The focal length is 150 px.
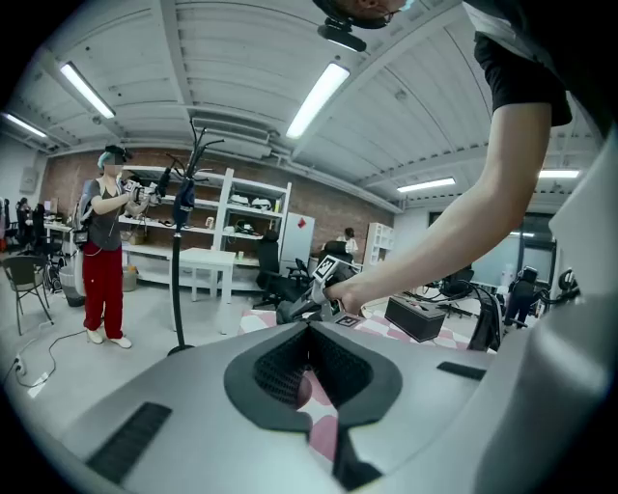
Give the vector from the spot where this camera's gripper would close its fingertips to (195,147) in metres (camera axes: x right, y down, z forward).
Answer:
(-0.765, -0.745, 0.609)

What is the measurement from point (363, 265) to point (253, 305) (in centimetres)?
317.3

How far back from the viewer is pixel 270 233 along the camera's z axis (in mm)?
2161

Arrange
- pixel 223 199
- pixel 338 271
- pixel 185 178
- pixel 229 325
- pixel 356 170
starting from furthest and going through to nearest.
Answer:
pixel 356 170
pixel 223 199
pixel 229 325
pixel 185 178
pixel 338 271

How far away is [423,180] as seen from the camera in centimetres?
268.7

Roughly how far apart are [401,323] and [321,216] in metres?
3.12

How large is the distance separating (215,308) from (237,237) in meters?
1.37

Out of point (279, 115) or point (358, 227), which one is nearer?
point (279, 115)

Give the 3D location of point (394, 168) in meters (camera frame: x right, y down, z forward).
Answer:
(1.848, -1.722, 2.602)

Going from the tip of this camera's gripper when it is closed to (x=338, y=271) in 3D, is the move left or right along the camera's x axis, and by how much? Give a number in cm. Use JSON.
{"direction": "right", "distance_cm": 6.0}

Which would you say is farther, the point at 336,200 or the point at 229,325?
the point at 336,200

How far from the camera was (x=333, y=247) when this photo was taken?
190.3 cm

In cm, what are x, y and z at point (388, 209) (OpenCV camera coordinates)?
(267.6, -129.8, 436.6)

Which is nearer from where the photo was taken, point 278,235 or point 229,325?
point 229,325

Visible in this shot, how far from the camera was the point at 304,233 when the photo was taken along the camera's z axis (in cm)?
263.2

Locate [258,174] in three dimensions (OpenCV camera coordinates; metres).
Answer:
(-1.019, -1.556, 2.742)

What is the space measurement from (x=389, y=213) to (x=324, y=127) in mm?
3608

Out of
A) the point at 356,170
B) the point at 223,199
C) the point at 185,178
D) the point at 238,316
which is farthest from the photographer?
the point at 356,170

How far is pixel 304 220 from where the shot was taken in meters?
2.61

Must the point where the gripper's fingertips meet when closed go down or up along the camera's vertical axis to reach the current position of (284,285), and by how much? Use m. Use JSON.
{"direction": "down", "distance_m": 0.426}

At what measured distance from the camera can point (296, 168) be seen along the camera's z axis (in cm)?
277.0

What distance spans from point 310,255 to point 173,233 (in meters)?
2.88

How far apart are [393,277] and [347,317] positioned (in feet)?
0.36

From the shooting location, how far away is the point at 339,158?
274.5 centimetres

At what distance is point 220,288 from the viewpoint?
2145 millimetres

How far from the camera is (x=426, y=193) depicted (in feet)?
10.49

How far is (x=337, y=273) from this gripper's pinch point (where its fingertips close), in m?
0.21
